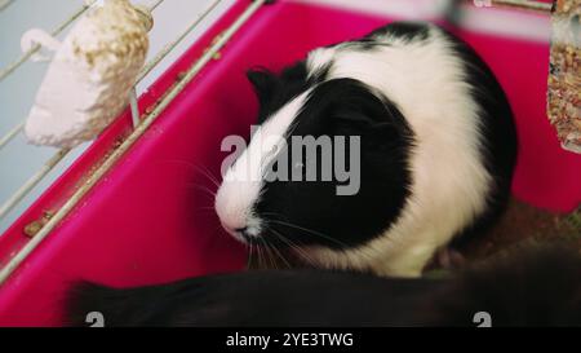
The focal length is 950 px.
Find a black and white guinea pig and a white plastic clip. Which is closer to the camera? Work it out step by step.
Black and white guinea pig: at (397, 162), depth ≈ 52.9 cm
White plastic clip: at (41, 42), depth ≈ 44.1 cm
Depths: 44.1 < 52.9
Closer to the camera: white plastic clip
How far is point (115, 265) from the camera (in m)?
0.514
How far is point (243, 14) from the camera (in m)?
0.631
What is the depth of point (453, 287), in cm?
39.1
